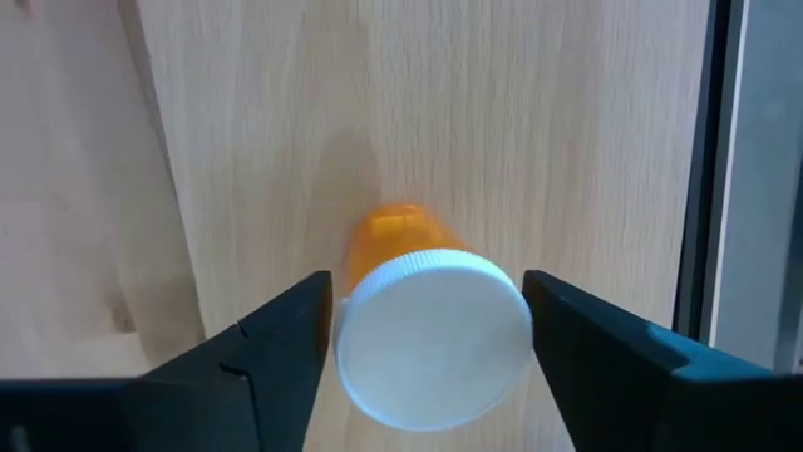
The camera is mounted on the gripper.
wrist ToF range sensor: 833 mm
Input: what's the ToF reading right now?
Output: 833 mm
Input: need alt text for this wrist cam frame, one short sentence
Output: A robot gripper holds an orange bottle with a white cap over a light wood surface.
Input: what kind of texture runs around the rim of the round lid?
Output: fine vertical ridges
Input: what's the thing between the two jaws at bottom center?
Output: a white-capped orange pill bottle
